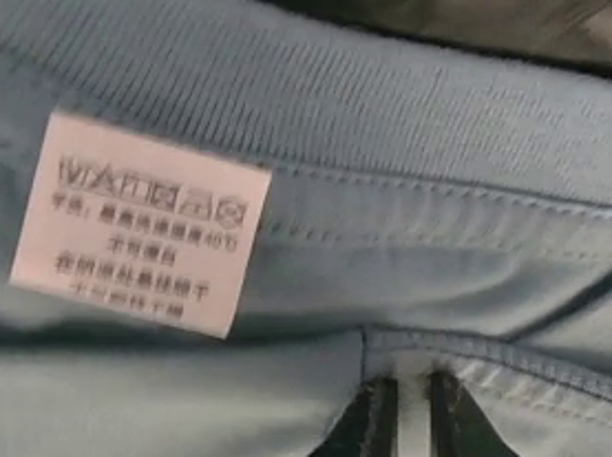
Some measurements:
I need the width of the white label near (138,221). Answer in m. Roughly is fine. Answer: I'd estimate 0.03 meters.
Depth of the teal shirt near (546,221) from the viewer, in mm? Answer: Its depth is about 128 millimeters.
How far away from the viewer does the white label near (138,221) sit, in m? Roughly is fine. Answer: Its depth is about 0.11 meters.
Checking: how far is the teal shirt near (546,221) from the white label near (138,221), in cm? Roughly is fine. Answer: Estimated: 6 centimeters.
